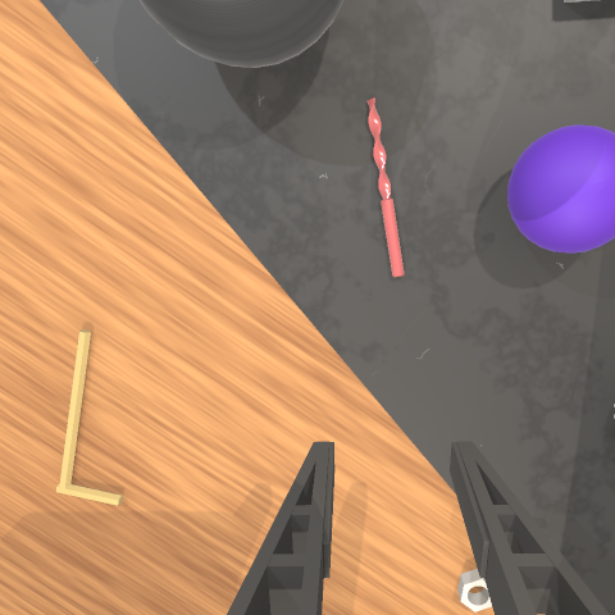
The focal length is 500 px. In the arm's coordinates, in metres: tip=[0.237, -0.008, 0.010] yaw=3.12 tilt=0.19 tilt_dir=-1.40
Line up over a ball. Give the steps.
Ball: pixel (575, 188)
Where the gripper would land: (384, 374)
Gap right in the image ~ 0.053 m
Gap up in the image ~ 0.067 m
Image right, in the arm's axes = (cos(yaw), sin(yaw)) = (cos(3.12), sin(3.12)) = (-1.000, 0.022)
Image up, in the arm's axes = (-sin(yaw), cos(yaw)) = (-0.022, -1.000)
Move = gap right * image right + gap up * image up = 0.053 * (-1.000, 0.022) + 0.067 * (-0.022, -1.000) = (-0.054, -0.066) m
Goal = tip + move = (0.237, -0.008) + (-0.054, -0.066) = (0.183, -0.074) m
Distance to move = sqrt((-0.054)**2 + (-0.066)**2) = 0.085 m
Lined up before moving (within 0.02 m)? 0.085 >= 0.02, so no
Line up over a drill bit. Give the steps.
Drill bit: pixel (386, 194)
Where the gripper would land: (384, 374)
Gap right in the image ~ 0.000 m
Gap up in the image ~ 0.068 m
Image right, in the arm's axes = (cos(yaw), sin(yaw)) = (cos(3.12), sin(3.12)) = (-1.000, 0.022)
Image up, in the arm's axes = (-sin(yaw), cos(yaw)) = (-0.022, -1.000)
Move = gap right * image right + gap up * image up = 0.000 * (-1.000, 0.022) + 0.068 * (-0.022, -1.000) = (-0.001, -0.068) m
Goal = tip + move = (0.237, -0.008) + (-0.001, -0.068) = (0.236, -0.076) m
Distance to move = sqrt((-0.001)**2 + (-0.068)**2) = 0.068 m
Lined up before moving (within 0.02 m)? 0.068 >= 0.02, so no
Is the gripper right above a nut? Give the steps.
Nut: pixel (473, 598)
Where the gripper would land: (384, 374)
Gap right in the image ~ 0.037 m
Gap up in the image ~ -0.092 m
Image right, in the arm's axes = (cos(yaw), sin(yaw)) = (cos(3.12), sin(3.12)) = (-1.000, 0.022)
Image up, in the arm's axes = (-sin(yaw), cos(yaw)) = (-0.022, -1.000)
Move = gap right * image right + gap up * image up = 0.037 * (-1.000, 0.022) + (-0.092) * (-0.022, -1.000) = (-0.035, 0.093) m
Goal = tip + move = (0.237, -0.008) + (-0.035, 0.093) = (0.202, 0.085) m
Distance to move = sqrt((-0.035)**2 + 0.093**2) = 0.099 m
Lined up (within 0.02 m)? 0.099 >= 0.02, so no
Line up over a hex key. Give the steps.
Hex key: pixel (73, 432)
Where the gripper would land: (384, 374)
Gap right in the image ~ -0.122 m
Gap up in the image ~ -0.025 m
Image right, in the arm's axes = (cos(yaw), sin(yaw)) = (cos(3.12), sin(3.12)) = (-1.000, 0.022)
Image up, in the arm's axes = (-sin(yaw), cos(yaw)) = (-0.022, -1.000)
Move = gap right * image right + gap up * image up = -0.122 * (-1.000, 0.022) + (-0.025) * (-0.022, -1.000) = (0.123, 0.022) m
Goal = tip + move = (0.237, -0.008) + (0.123, 0.022) = (0.360, 0.014) m
Distance to move = sqrt(0.123**2 + 0.022**2) = 0.125 m
Lined up before moving (within 0.02 m)? 0.125 >= 0.02, so no
